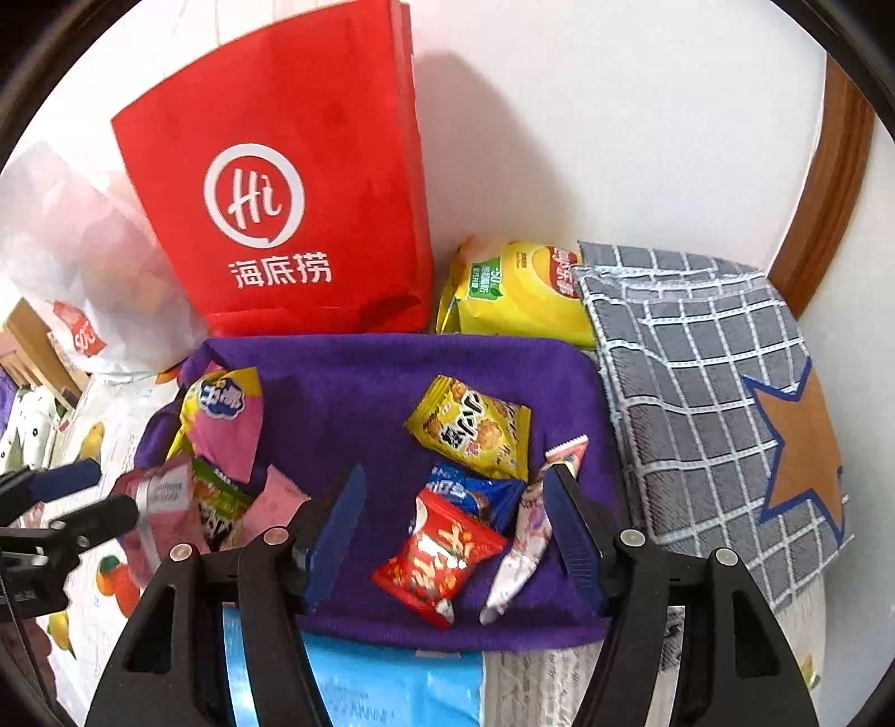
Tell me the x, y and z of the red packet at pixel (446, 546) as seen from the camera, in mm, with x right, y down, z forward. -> (-5, 88, 168)
